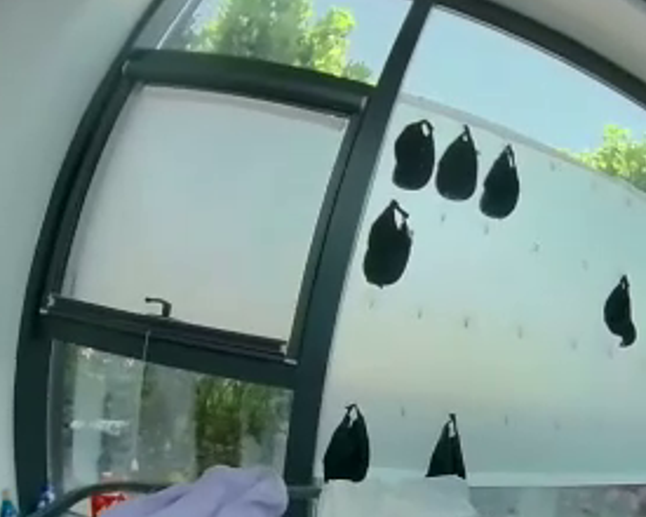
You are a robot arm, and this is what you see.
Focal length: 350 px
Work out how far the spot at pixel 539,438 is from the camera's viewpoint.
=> 912 mm
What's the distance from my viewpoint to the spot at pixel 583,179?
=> 1113 mm
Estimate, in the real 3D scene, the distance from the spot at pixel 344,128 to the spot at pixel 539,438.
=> 1209 mm
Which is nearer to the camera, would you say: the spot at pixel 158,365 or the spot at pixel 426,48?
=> The spot at pixel 158,365
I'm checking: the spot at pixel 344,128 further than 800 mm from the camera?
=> Yep
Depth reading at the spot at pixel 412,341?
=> 1034 mm
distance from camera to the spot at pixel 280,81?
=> 1186 mm
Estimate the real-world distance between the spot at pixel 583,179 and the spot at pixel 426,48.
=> 778 mm
